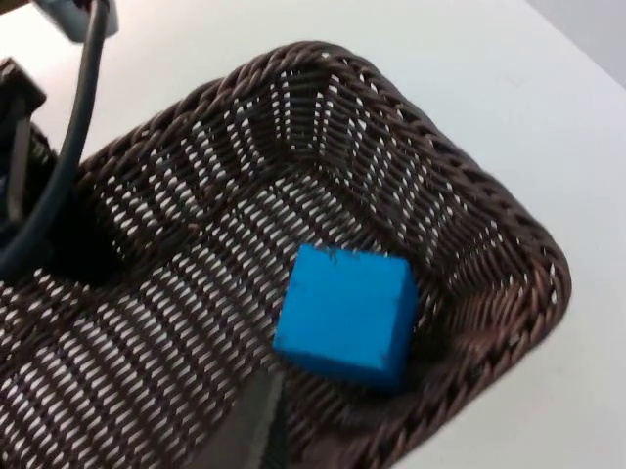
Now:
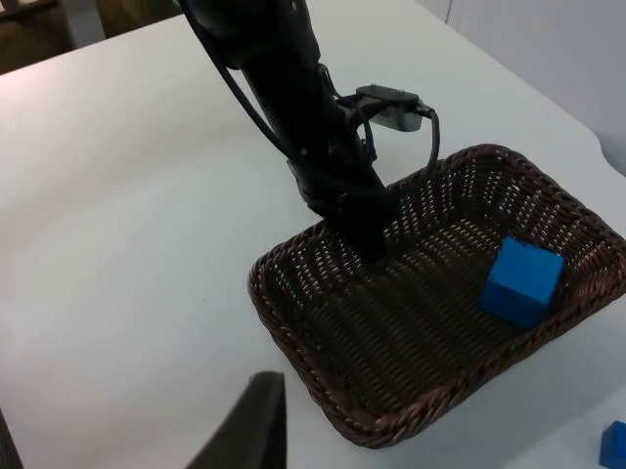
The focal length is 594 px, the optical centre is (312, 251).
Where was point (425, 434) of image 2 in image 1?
out of view
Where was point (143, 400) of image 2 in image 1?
out of view
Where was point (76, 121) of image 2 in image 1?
hidden
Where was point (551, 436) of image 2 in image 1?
out of view
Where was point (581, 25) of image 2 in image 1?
out of view
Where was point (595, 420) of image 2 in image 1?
out of view
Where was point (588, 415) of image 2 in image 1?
out of view
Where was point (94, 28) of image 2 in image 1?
out of view
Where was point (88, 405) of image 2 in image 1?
out of view
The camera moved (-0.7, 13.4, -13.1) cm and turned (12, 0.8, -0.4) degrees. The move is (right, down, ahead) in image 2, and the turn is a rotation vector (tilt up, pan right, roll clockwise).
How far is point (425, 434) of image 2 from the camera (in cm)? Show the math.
In image 1: out of view, so can't triangulate
Estimated depth ≈ 49.2 cm
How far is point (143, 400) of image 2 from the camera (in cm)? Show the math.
In image 1: out of view, so can't triangulate
Estimated depth ≈ 50.1 cm
